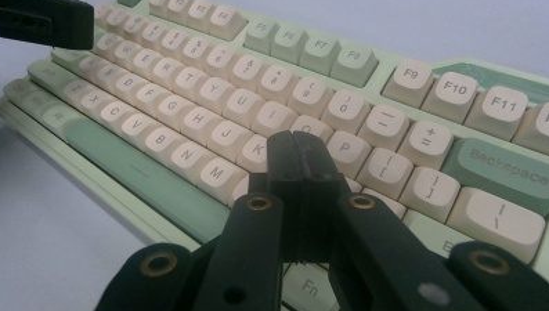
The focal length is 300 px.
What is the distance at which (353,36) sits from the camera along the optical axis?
0.213m

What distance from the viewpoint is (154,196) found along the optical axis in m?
0.134

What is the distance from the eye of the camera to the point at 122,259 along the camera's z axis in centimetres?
14.9

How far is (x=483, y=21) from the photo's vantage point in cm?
20.3

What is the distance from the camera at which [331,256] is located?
0.080 metres

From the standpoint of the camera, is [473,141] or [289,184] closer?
[289,184]

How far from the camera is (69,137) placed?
161 mm

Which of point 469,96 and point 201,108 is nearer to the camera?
point 469,96

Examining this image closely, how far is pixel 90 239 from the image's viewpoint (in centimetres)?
15.7

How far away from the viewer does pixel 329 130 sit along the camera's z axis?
5.39 inches

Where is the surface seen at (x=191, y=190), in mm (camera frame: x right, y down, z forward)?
(-37, 16, 134)

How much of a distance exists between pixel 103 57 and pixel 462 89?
0.207 m

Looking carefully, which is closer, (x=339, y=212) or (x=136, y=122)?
(x=339, y=212)

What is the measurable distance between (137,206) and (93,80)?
3.81 inches

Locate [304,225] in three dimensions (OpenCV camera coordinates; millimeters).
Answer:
(8, 19, 79)

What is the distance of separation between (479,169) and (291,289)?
3.27 inches

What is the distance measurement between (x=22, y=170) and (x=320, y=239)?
202 millimetres

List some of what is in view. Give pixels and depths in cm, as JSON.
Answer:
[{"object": "Backspace key", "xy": [506, 169], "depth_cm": 11.1}]
